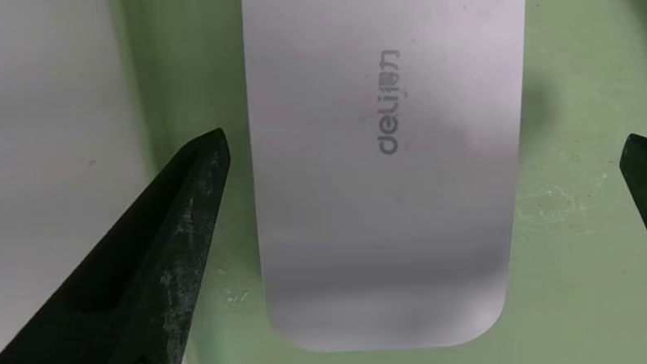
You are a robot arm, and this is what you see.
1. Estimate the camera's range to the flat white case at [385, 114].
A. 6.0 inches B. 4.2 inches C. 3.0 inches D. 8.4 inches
B
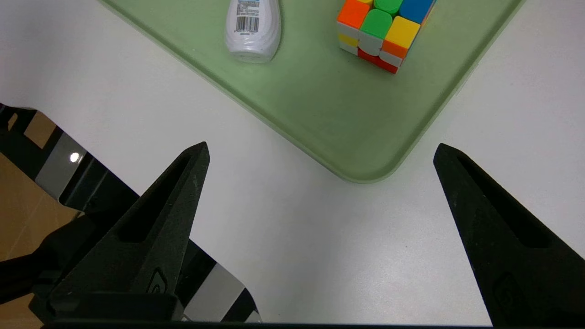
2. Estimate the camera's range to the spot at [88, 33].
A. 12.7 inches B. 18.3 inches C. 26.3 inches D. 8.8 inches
A
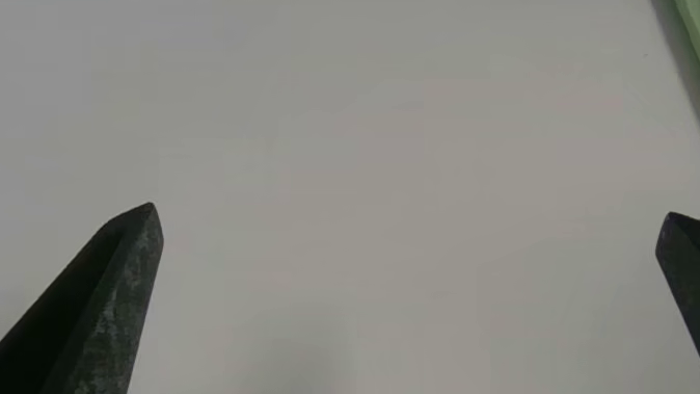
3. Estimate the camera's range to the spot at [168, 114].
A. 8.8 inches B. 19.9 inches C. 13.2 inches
C
